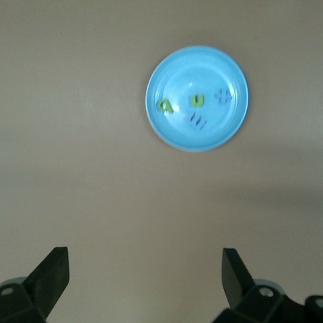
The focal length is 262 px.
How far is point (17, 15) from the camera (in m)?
0.557
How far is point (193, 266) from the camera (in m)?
0.586
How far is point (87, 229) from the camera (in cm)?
60.5
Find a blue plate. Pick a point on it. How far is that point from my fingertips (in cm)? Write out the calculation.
Where the fingertips would meet: pixel (145, 263), depth ≈ 16.4 cm
Blue plate: pixel (169, 131), depth ≈ 53.8 cm
Ahead = object depth - fingertip depth = 53.8 - 16.4 = 37.4 cm
Right of the fingertips ≈ 2.7 cm
Down from the fingertips ≈ -13.0 cm
Straight-line distance = sqrt(ahead^2 + right^2 + down^2) = sqrt(37.4^2 + 2.7^2 + (-13.0)^2) = 39.7 cm
